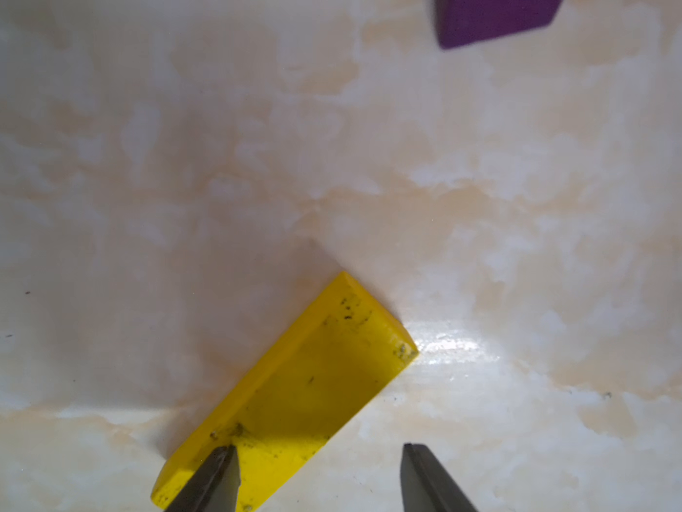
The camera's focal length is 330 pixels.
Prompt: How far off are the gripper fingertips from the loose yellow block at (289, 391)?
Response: about 2.3 cm

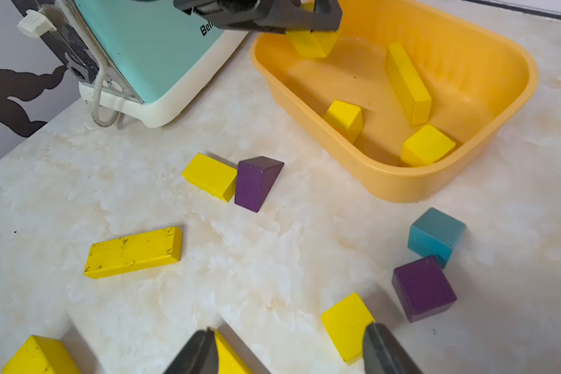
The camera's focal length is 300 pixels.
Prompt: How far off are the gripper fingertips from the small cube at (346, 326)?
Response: about 11.6 cm

